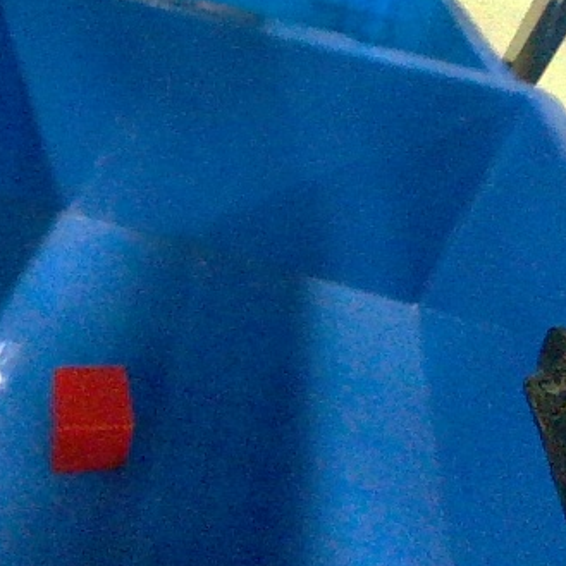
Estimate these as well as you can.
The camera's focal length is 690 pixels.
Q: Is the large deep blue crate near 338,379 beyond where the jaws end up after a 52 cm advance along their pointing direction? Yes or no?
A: No.
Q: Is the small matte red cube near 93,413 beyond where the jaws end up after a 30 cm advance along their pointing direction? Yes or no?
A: No.
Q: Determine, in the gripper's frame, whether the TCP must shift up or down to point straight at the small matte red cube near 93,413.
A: Down.
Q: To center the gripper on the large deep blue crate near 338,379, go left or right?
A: Right.
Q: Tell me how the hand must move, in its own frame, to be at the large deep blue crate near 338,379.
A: 3.1 in right / 9.4 in down / 9.0 in forward.
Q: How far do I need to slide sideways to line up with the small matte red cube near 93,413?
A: 2.2 in left.
